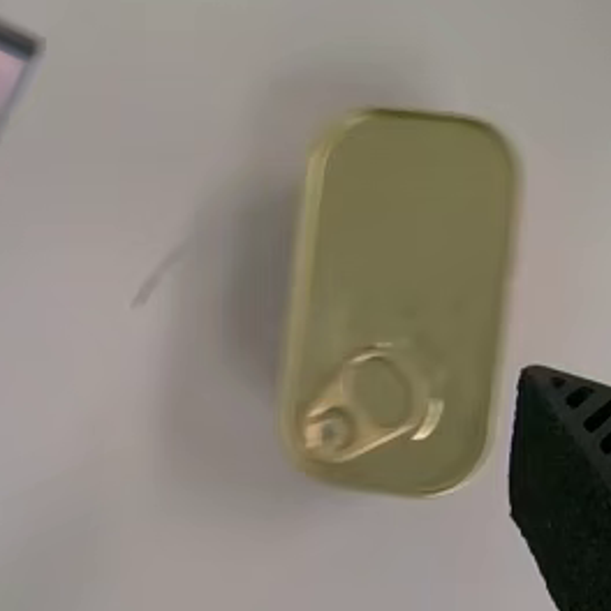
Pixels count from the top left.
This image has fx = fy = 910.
Query: Quick one: is the can near (394, 329) under 27 mm wide?
Result: No.
Query: Longest side of the can near (394, 329) — how long? Measure in mm.
Result: 96
Query: For this image, determine the depth of the can near (394, 329). Measure in mm.
Result: 233
